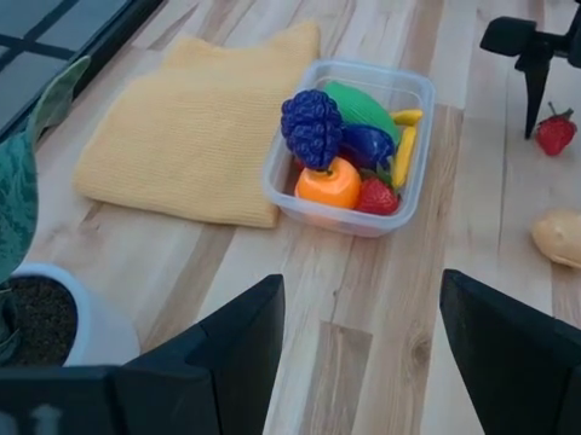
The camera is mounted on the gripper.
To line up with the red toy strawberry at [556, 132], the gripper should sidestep right.
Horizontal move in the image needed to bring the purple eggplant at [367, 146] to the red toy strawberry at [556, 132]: right.
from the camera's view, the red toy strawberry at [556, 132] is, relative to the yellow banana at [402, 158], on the right.
